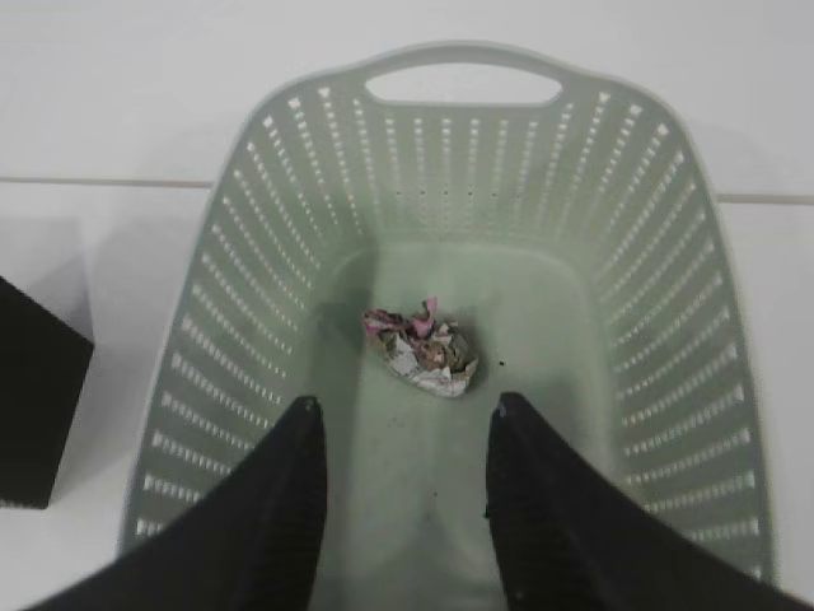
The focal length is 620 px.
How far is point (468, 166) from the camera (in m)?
0.250
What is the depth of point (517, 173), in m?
0.249
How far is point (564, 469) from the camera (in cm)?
8.8
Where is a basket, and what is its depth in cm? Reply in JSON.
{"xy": [555, 222], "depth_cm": 26.4}
